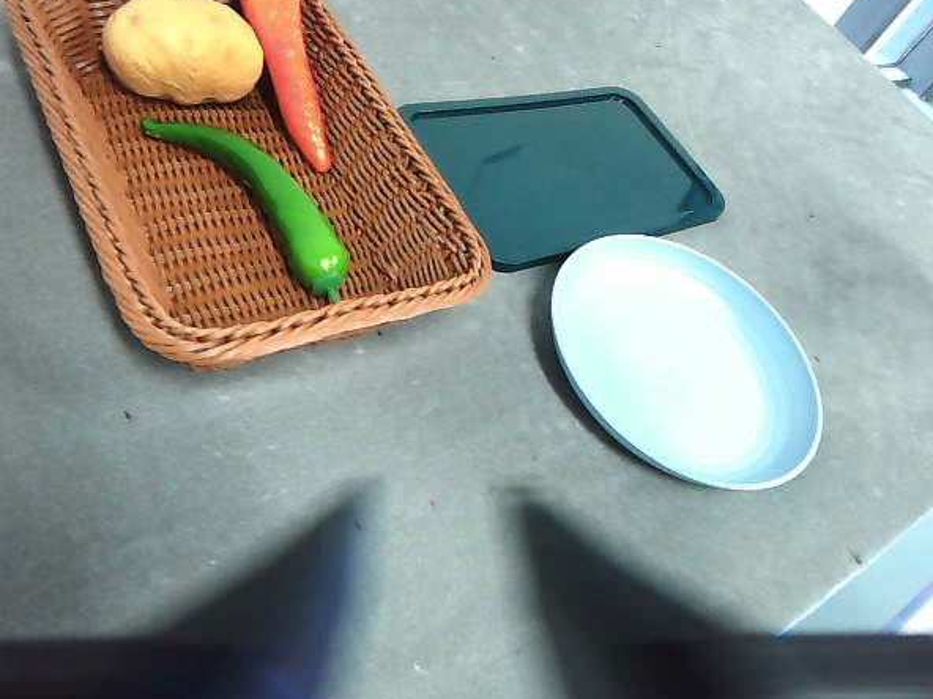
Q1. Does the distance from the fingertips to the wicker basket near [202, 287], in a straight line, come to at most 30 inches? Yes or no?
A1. Yes

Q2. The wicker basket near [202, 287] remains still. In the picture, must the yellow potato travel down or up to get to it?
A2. Down

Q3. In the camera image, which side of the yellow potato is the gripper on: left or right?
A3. Right

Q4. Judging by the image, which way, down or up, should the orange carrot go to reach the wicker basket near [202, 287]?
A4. Down

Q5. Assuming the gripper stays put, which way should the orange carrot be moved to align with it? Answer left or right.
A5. Right

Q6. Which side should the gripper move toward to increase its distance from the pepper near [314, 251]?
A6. Right

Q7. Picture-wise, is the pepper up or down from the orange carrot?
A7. Down

